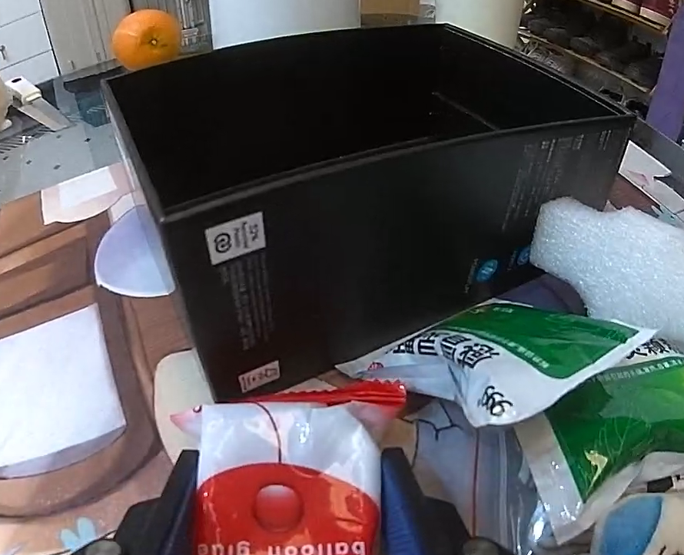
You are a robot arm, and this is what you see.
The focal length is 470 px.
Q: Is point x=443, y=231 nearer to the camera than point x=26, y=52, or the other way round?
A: Point x=443, y=231 sits closer.
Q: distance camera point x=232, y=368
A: Roughly 12.6 cm from the viewpoint.
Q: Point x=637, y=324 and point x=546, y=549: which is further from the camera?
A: Point x=637, y=324 lies farther out.
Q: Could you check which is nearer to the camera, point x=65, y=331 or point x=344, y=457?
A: Point x=344, y=457 is nearer.
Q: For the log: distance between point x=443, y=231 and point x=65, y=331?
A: 14.4 cm
